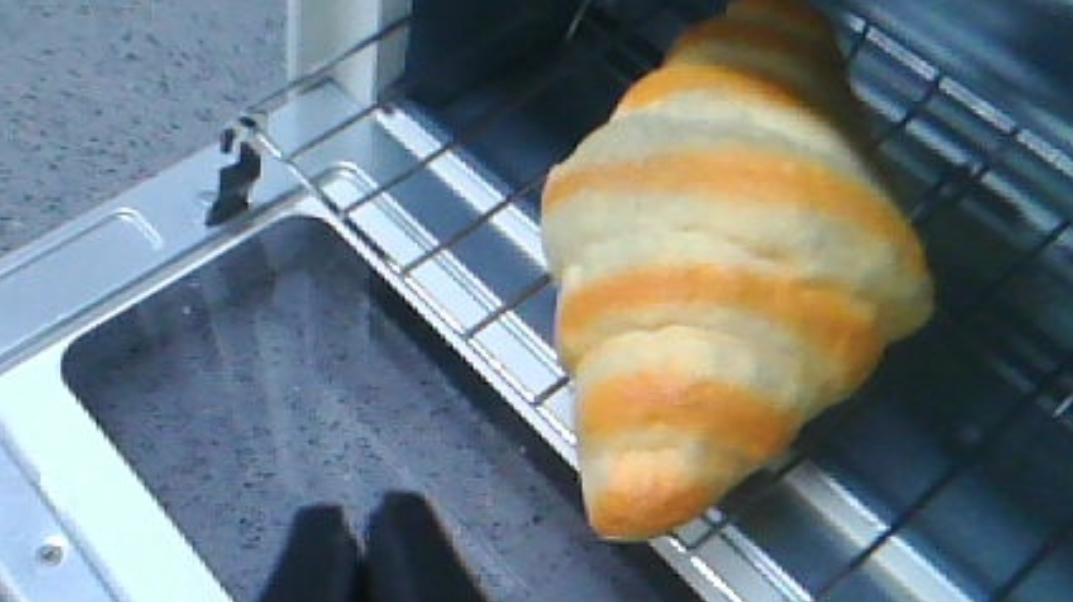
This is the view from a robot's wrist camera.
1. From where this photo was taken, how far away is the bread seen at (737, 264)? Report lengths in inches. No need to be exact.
Roughly 10in from the viewpoint.
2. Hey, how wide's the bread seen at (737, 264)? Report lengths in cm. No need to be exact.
That'd be about 7cm.
